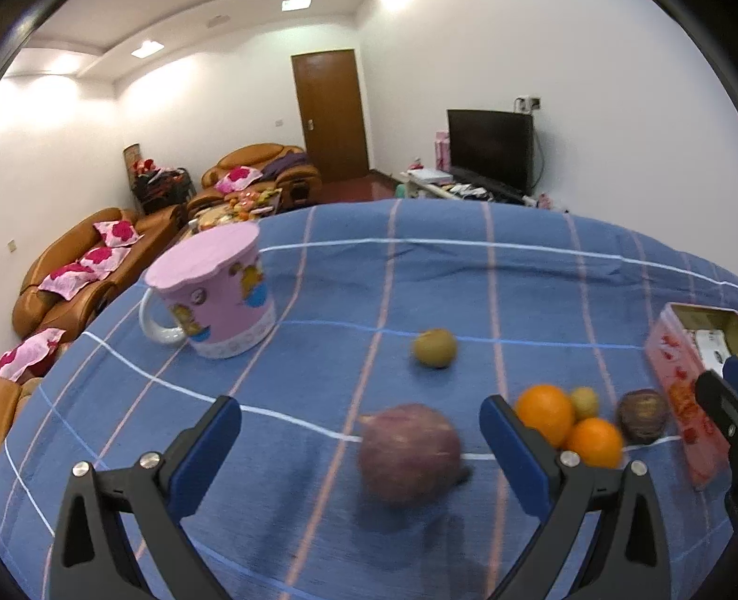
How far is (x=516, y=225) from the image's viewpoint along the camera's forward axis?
0.238 meters

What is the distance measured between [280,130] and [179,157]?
4.934ft

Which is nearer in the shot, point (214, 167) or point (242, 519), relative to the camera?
point (242, 519)

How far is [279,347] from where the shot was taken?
0.711ft

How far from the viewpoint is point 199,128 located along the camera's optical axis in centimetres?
295.8

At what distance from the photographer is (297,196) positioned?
2958 millimetres

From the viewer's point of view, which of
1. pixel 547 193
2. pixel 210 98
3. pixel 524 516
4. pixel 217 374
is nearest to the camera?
pixel 524 516

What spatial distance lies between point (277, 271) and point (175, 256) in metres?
0.113

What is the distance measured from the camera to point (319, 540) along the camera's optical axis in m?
0.099

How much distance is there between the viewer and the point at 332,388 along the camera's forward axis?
17.8cm

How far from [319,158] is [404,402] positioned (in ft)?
13.992

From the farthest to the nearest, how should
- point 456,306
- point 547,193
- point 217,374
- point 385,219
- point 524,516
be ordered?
1. point 547,193
2. point 385,219
3. point 456,306
4. point 217,374
5. point 524,516

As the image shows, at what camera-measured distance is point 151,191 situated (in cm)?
274.4

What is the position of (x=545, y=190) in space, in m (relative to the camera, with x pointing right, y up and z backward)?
(0.958, 0.606, -1.272)

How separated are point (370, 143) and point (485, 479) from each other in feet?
14.741

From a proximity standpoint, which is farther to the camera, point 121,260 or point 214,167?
point 214,167

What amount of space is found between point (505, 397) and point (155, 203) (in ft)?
13.445

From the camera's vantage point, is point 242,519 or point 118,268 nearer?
point 242,519

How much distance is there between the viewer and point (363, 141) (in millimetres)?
3863

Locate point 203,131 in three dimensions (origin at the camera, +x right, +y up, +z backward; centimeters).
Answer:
(-223.8, 237.5, -300.3)

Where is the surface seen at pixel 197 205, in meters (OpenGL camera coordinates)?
(-1.885, 1.073, -2.669)

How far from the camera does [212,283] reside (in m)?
0.176

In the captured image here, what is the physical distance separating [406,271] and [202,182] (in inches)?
152.92
